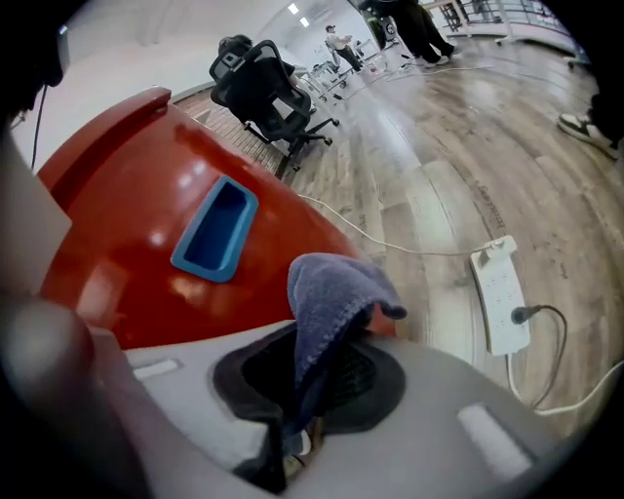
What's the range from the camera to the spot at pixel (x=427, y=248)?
34.0cm.

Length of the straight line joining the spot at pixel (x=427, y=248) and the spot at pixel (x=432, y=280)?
8.9cm.

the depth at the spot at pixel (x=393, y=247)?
41.3cm.

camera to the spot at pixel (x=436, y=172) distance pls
38.4cm.

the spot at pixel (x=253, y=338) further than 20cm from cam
Nope.

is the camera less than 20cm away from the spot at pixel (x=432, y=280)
Nope.

